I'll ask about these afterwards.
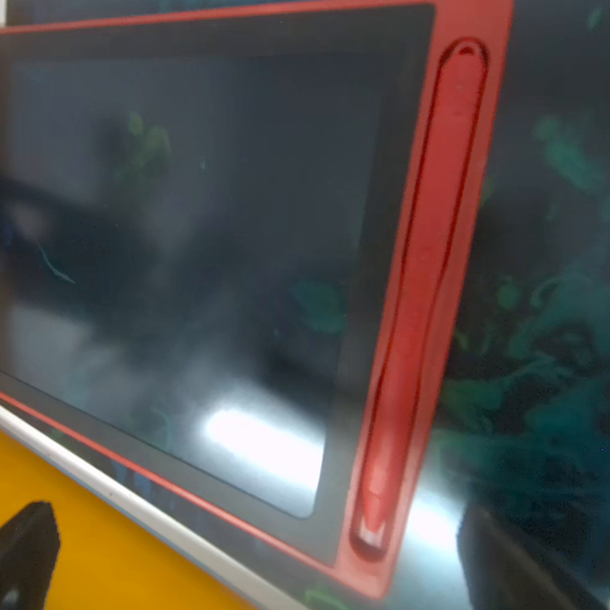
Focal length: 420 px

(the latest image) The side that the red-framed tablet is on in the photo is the left.
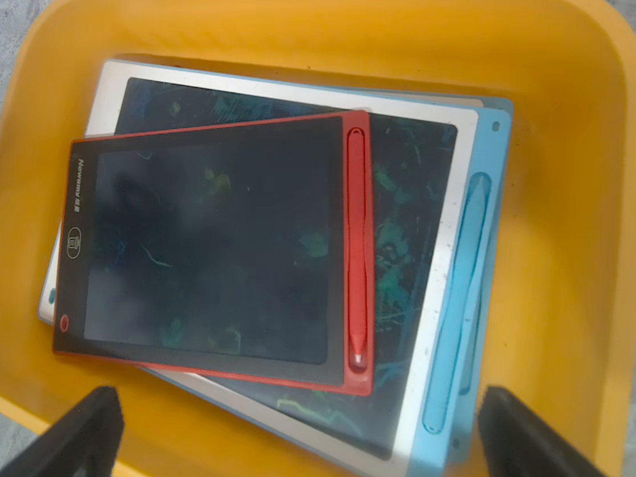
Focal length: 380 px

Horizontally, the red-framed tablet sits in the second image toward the left.
